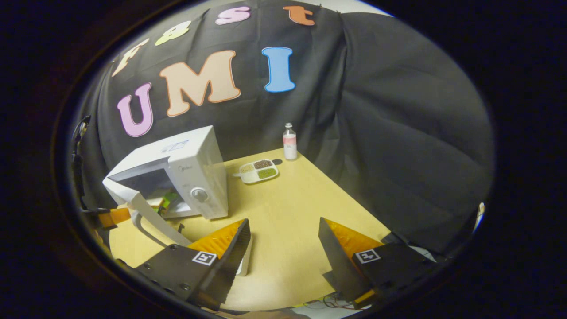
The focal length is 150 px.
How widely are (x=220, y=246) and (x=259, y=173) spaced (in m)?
0.49

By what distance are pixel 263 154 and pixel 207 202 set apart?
471mm

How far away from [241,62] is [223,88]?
0.539 ft

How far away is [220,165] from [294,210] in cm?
32.4

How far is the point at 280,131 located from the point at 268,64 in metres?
0.41

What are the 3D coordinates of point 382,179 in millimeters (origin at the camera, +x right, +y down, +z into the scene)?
(574, 111, 662)

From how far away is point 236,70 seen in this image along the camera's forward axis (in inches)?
18.80

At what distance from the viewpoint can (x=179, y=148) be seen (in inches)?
11.67

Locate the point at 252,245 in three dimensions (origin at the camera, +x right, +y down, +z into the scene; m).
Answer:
(-0.079, 0.240, 0.295)

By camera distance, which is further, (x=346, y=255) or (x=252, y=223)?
(x=252, y=223)

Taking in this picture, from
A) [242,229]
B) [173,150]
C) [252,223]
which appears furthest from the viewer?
[252,223]

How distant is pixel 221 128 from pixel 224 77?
28.3 centimetres

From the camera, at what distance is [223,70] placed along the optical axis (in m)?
0.45

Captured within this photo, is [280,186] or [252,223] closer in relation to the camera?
[252,223]

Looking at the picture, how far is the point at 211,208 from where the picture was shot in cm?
33.6

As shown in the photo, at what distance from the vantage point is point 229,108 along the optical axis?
575mm

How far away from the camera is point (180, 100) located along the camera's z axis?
0.44 meters

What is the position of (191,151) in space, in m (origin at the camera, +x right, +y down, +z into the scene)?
(-0.207, -0.029, 0.269)

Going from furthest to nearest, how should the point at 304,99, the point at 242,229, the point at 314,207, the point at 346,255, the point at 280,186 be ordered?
the point at 304,99
the point at 280,186
the point at 314,207
the point at 242,229
the point at 346,255

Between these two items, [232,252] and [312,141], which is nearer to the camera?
[232,252]

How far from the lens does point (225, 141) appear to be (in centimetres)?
65.4

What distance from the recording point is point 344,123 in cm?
80.8

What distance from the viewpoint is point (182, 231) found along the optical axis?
0.31 metres
